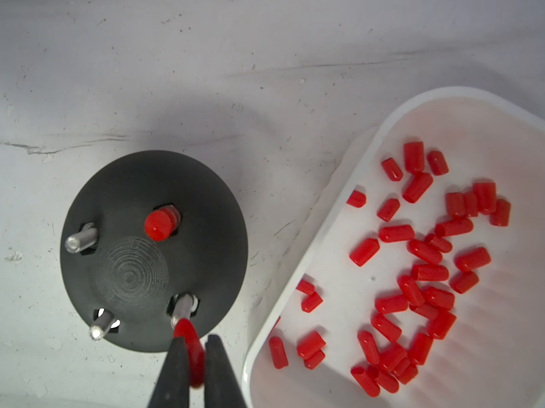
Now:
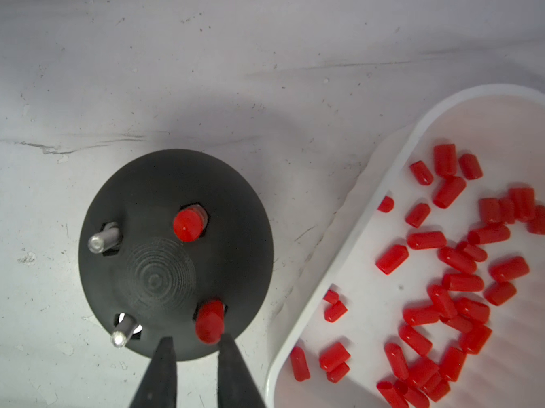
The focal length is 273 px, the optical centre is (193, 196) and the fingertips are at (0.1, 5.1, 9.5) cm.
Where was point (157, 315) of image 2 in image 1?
[132, 310]
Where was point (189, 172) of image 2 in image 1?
[163, 173]
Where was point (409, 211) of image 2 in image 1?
[381, 206]
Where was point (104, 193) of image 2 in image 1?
[83, 194]
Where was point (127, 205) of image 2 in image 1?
[104, 206]
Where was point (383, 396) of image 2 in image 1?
[357, 380]
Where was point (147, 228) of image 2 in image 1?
[122, 227]
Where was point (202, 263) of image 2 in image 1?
[174, 260]
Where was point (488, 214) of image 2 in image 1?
[454, 208]
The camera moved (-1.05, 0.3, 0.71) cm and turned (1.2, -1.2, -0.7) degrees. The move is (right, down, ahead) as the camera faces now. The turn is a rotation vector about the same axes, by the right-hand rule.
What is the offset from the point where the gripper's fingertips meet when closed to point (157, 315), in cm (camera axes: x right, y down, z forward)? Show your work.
Match in image 1: (132, 310)
Lens distortion: small
With the camera's turn undone = (132, 310) rotated by (-1.2, 1.2, 0.7) degrees = (136, 316)
Parallax in x = 136 − 157 = -21 px
Pixels from centre = 136 − 193 = -57 px
Depth = (focal length × move right − pixels from centre × move ahead) / parallax = (273 × (-1.05) − (-57) × 0.71) / (-21) = (-286.65 − (-40.47)) / (-21) = -246.18 / (-21) = 11.7 cm
Right of the camera ≈ -1.5 cm
Down from the camera ≈ 4.8 cm
From the fingertips = (right, down, depth) − fingertips = (-1.5, 4.8, 11.7) − (0.1, 5.1, 9.5) = (-1.6, -0.3, 2.2) cm
Between the fingers? no
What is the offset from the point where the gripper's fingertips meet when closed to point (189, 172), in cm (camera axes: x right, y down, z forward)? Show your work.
Match in image 1: (163, 173)
Lens distortion: small
With the camera's turn undone = (163, 173) rotated by (-1.2, 1.2, 0.7) degrees = (169, 178)
Parallax in x = 169 − 189 = -20 px
Pixels from centre = 169 − 193 = -24 px
Depth = (focal length × move right − pixels from centre × move ahead) / parallax = (273 × (-1.05) − (-24) × 0.71) / (-20) = (-286.65 − (-17.04)) / (-20) = -269.61 / (-20) = 13.5 cm
Right of the camera = (x − centre x) × depth / focal length = (189 − 193) × 13.5 / 273 = -0.2 cm
Down from the camera = (y − centre y) × depth / focal length = (172 − 196) × 13.5 / 273 = -1.2 cm
From the fingertips = (right, down, depth) − fingertips = (-0.2, -1.2, 13.5) − (0.1, 5.1, 9.5) = (-0.3, -6.3, 4.0) cm
Between the fingers? no
